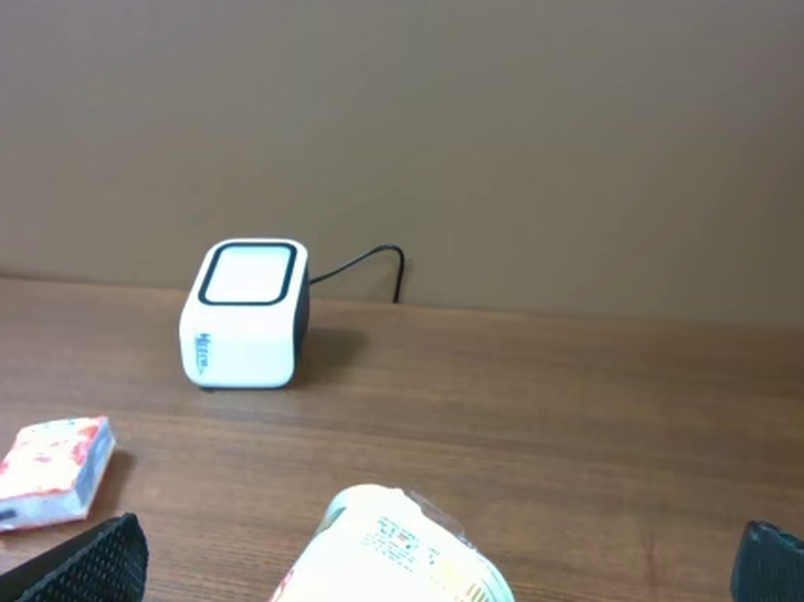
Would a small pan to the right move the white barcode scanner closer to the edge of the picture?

Yes.

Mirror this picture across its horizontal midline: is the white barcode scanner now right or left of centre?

Left.

